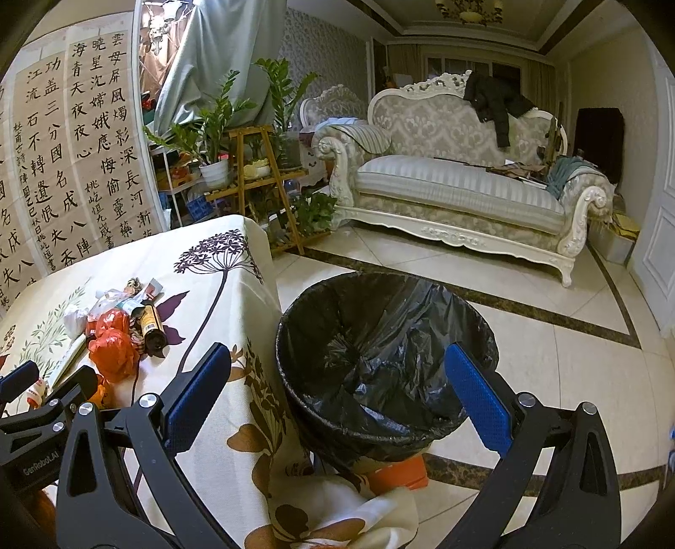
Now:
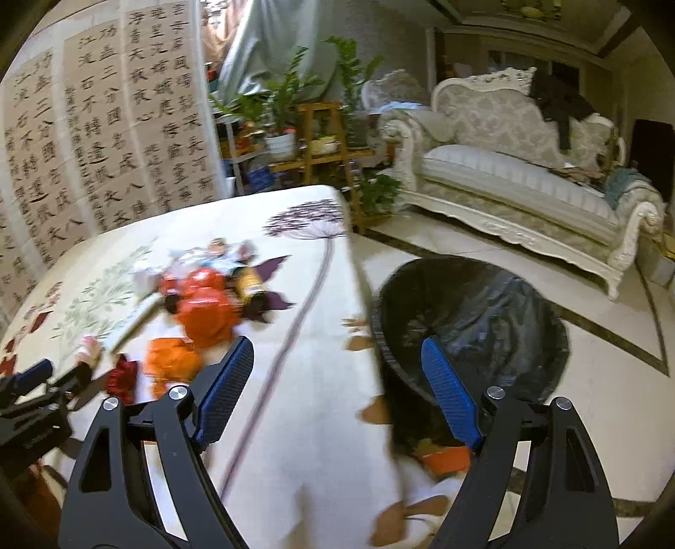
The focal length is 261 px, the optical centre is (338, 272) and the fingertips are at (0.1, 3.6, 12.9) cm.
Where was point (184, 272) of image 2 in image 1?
[100, 314]
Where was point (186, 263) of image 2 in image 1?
[103, 305]
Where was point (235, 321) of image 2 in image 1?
[137, 357]
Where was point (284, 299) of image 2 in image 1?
[179, 334]
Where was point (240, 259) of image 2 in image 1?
[146, 298]
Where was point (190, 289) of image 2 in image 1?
[101, 330]
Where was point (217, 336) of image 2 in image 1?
[123, 372]
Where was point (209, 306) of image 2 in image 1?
[110, 346]
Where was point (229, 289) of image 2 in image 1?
[134, 328]
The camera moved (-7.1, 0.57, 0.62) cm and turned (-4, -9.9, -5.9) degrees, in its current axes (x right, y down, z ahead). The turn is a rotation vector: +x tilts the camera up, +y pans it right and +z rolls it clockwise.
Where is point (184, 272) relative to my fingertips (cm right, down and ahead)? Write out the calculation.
Match in image 1: (100, 314)
Lens distortion: too large to triangulate
Estimated depth ~ 24.3 cm
Right of the camera ~ -16.4 cm
Down from the camera ~ 0.0 cm
Offset = (right, down, depth) - fingertips = (-16.4, 0.0, 24.3) - (0.1, 3.6, 12.9) = (-16.5, -3.6, 11.4) cm
If I closed now, would that point be between the fingertips? no
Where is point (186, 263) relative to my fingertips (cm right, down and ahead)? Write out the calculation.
Match in image 1: (103, 305)
Lens distortion: too large to triangulate
Estimated depth ~ 24.7 cm
Right of the camera ~ -16.4 cm
Down from the camera ~ -1.0 cm
Offset = (right, down, depth) - fingertips = (-16.4, -1.0, 24.7) - (0.1, 3.6, 12.9) = (-16.5, -4.6, 11.8) cm
If I closed now, would that point be between the fingertips? no
